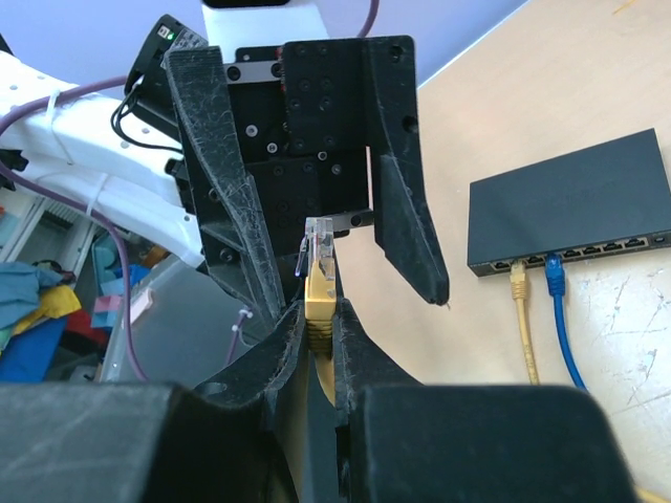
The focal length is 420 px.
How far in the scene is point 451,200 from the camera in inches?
18.57

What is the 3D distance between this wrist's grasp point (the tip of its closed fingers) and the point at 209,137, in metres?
0.082

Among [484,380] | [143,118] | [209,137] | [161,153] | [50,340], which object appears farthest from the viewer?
[50,340]

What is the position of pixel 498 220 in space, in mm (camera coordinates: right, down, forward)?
(150, -32, 385)

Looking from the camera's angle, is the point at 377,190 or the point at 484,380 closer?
the point at 377,190

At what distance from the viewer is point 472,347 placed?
0.367 m

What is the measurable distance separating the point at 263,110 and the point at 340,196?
57 mm

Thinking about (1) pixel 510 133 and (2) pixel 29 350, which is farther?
(2) pixel 29 350

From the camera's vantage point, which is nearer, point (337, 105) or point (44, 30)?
point (337, 105)

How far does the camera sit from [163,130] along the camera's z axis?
0.962 ft

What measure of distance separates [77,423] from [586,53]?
55.9cm

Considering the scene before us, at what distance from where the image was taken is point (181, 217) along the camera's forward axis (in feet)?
1.431

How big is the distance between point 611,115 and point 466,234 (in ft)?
0.572

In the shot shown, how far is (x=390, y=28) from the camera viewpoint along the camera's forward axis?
0.613 meters

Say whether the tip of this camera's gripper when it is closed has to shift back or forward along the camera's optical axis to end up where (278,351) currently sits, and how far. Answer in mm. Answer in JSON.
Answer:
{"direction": "back", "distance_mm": 55}

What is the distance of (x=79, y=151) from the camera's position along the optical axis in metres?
0.337

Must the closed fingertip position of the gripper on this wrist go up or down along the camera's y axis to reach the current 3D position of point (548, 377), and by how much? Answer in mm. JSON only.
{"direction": "down", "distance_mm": 75}

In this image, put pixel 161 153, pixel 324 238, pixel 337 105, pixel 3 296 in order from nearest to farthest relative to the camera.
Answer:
pixel 324 238
pixel 337 105
pixel 161 153
pixel 3 296

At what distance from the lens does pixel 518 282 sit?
0.351 meters

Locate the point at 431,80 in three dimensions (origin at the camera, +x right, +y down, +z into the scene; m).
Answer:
(0.141, -0.263, 0.620)

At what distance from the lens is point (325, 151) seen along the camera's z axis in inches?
8.09

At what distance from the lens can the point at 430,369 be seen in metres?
0.383

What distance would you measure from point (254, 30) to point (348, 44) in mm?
45

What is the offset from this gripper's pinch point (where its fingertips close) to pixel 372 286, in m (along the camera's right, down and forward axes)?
(0.046, 0.018, 0.335)

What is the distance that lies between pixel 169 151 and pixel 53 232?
2827mm

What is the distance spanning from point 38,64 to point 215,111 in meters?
0.615

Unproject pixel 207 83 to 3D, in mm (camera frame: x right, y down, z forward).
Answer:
(-53, -69, 167)
